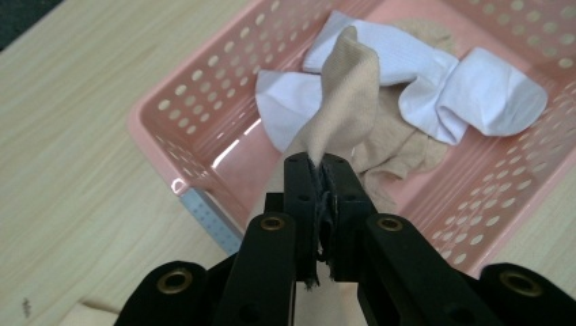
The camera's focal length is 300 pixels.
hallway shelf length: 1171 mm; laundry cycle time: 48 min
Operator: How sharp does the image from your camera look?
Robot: Slightly soft and grainy
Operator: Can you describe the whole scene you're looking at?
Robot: My black gripper is holding a piece of beige fabric, which looks like a sock, over a pink plastic basket with holes in its sides. White and beige socks lie inside the basket. It all sits on a light wood-look surface.
Operator: Tell me the distance from the viewpoint to the beige sock at pixel 347,95. In inches, please. No need to be exact. Say it as you would aloud.
Robot: five inches
Operator: Calculate the distance from the beige sock at pixel 347,95 to pixel 381,266. In inches, please. No need to be exact. Say it as you would aloud.
Robot: three inches
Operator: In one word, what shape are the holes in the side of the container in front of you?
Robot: Round
Operator: Estimate the distance from the camera to pixel 506,16. In inches, please. No need to be exact. Say it as you would aloud.
Robot: ten inches
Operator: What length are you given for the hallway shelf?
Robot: The hallway shelf is 1171 mm long.
